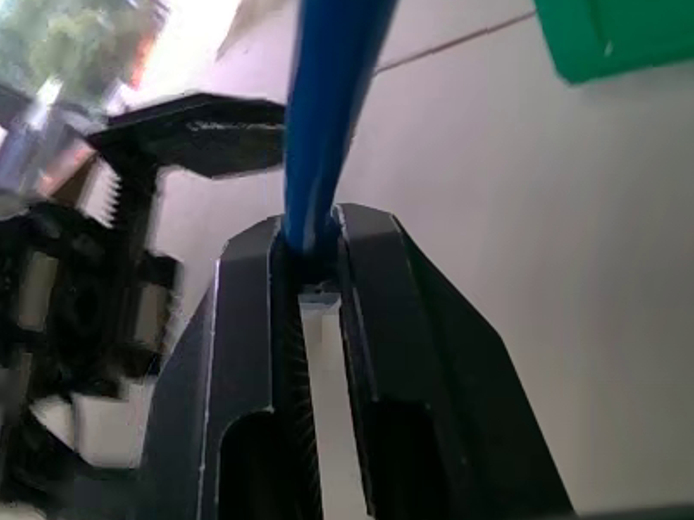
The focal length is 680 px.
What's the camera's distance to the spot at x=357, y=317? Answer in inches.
Its depth is about 2.8 in.
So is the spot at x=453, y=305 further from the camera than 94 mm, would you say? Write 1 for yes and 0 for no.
0
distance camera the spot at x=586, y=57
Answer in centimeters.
It's roughly 18.8 cm from the lens.
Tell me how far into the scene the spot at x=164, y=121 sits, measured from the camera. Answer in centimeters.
It's about 18.8 cm away.
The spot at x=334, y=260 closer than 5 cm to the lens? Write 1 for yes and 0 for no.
0
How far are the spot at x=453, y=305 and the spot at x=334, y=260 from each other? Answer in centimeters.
Best guess: 1.8 cm.
